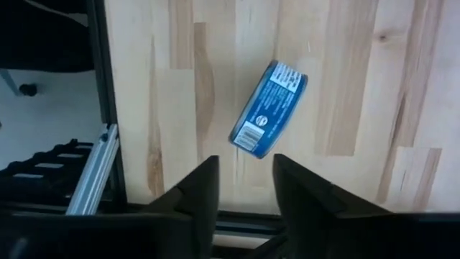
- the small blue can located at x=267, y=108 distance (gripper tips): 72mm
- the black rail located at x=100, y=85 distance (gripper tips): 235mm
